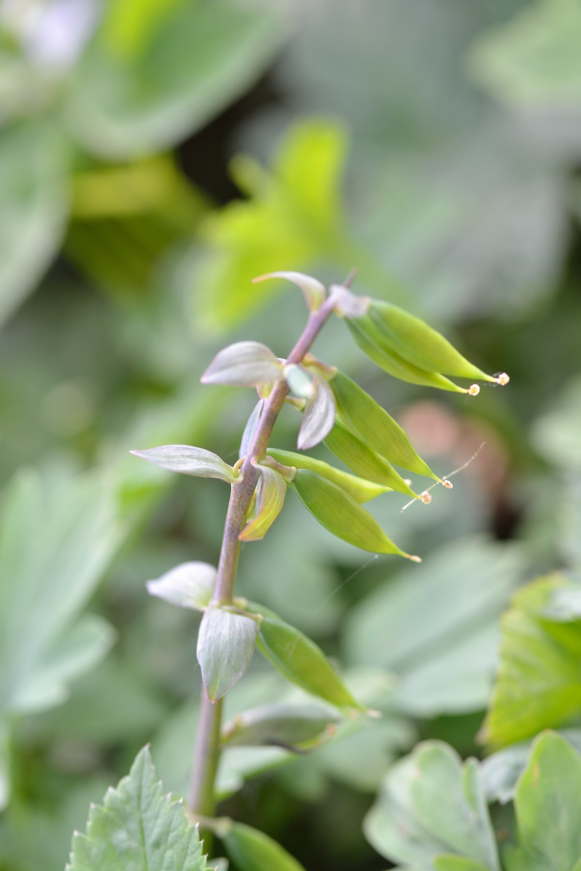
The spot at (520, 680) lies at roughly 18.1 cm from the camera.
The depth of the spot at (409, 351) is 13.8 cm.
In camera coordinates, the green seed pod at pixel (343, 514) has a depth of 14.3 cm.
The spot at (60, 665) lies at roughly 20.2 cm from the camera.
The z-distance from the camera to the spot at (542, 671) is 18.3 cm.
A string stretched from the green seed pod at pixel (343, 514) to the spot at (520, 680) would measure 5.6 cm.
